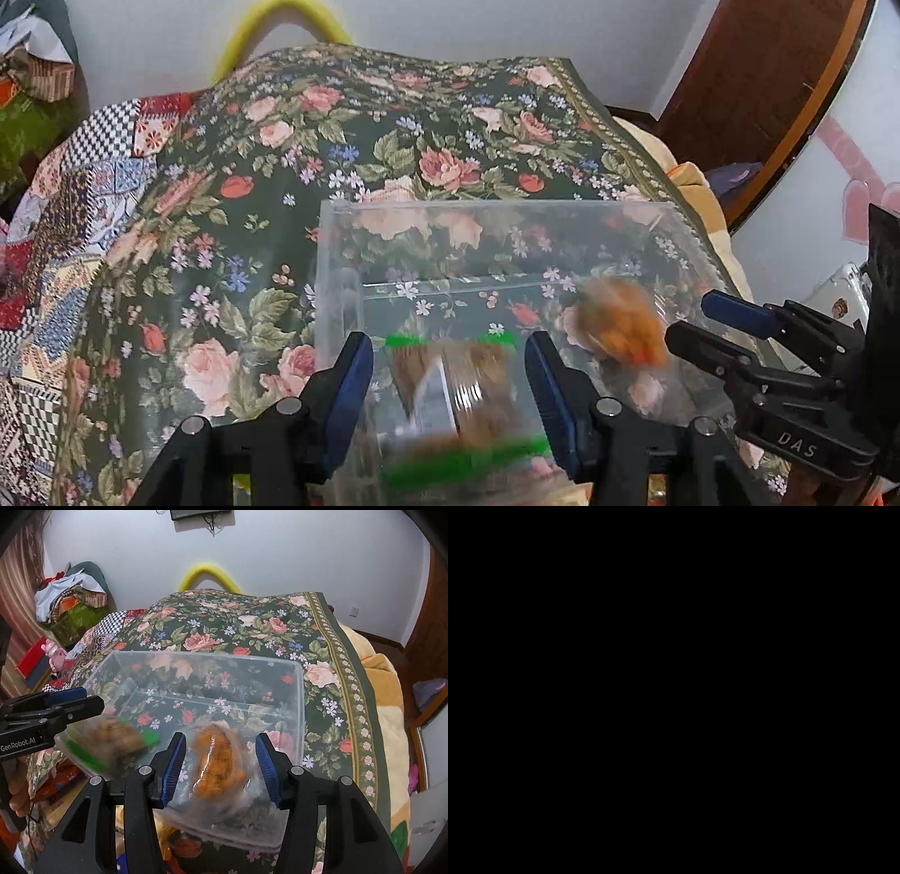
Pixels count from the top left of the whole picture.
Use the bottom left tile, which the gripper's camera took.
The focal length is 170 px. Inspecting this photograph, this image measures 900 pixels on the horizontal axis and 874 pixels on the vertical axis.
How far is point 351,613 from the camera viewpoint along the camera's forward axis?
3.387 feet

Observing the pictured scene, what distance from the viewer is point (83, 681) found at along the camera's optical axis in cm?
27.5

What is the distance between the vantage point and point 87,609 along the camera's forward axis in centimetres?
97.2

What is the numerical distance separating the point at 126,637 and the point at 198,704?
0.838 feet

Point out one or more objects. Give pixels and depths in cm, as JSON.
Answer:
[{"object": "yellow curved tube", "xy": [205, 567], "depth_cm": 97.5}, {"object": "orange snack packet", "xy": [218, 761], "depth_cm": 13.1}]

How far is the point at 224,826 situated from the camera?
128 millimetres

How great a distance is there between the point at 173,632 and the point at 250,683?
20.7 cm

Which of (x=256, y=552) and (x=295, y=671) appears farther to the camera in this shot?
(x=256, y=552)

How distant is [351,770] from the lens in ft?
0.433

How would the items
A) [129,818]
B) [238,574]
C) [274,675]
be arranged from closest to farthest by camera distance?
[129,818]
[274,675]
[238,574]

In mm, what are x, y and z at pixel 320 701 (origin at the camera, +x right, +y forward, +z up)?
(131, 198, -7)

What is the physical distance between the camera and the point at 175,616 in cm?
33.8

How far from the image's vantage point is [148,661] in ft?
0.682

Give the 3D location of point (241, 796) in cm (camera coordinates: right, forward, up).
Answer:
(2.2, 14.6, -9.7)

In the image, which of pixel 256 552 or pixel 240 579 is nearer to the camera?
pixel 256 552

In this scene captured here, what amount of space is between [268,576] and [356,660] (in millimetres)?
1108

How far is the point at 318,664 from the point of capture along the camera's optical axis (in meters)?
0.236

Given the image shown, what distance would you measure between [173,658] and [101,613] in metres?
1.480
